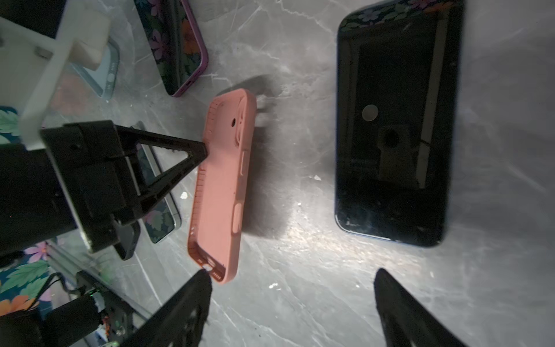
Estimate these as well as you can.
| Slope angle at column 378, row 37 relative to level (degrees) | 2 |
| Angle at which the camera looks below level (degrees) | 60 |
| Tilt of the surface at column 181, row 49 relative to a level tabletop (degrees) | 2 |
